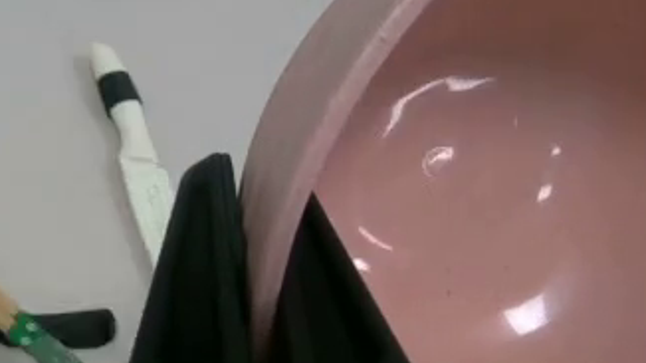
Report the depth value at the surface at (117, 308). 31 centimeters.
Estimate the distance from the camera to the surface at (403, 181). 15 centimeters.
Need to know the nearer one: the surface at (94, 181) or the surface at (583, 157). The surface at (583, 157).
Work out how far the surface at (361, 227) is from the camera's viewpoint. 15 centimeters.
Find the depth of the surface at (276, 155). 9 centimeters.
